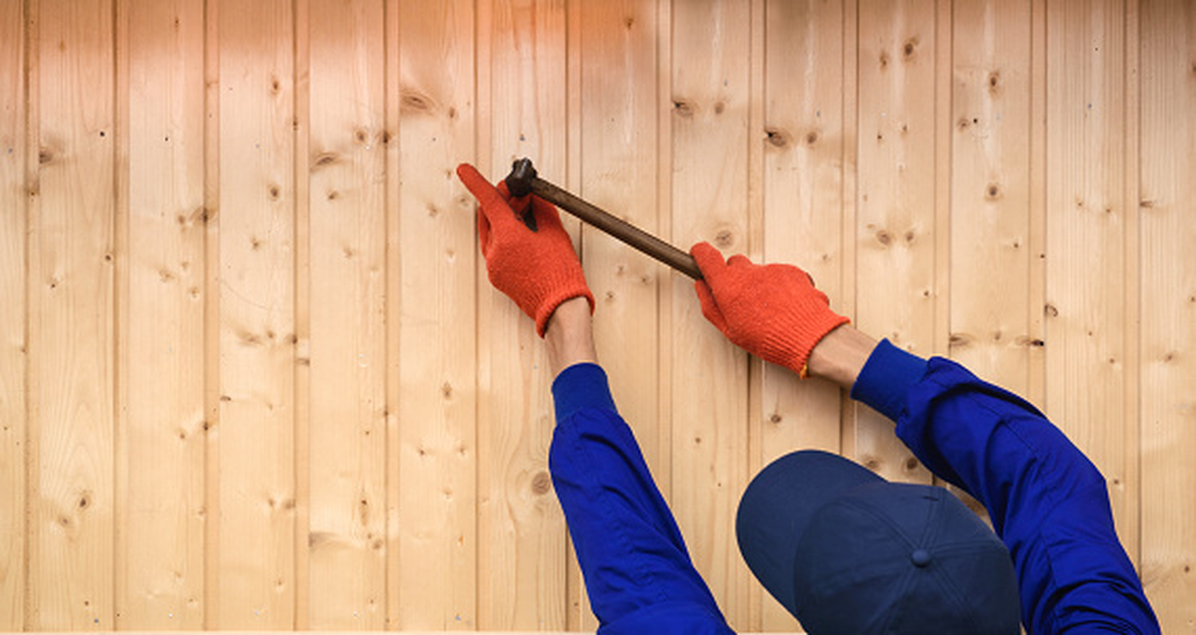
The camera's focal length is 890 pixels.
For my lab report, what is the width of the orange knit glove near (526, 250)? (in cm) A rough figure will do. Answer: 9
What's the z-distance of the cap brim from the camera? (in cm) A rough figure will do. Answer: 74
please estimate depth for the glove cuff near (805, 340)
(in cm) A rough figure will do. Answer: 89
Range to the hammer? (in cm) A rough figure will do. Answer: 89
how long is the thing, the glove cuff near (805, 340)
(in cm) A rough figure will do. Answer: 8
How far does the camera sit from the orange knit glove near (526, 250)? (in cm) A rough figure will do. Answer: 89
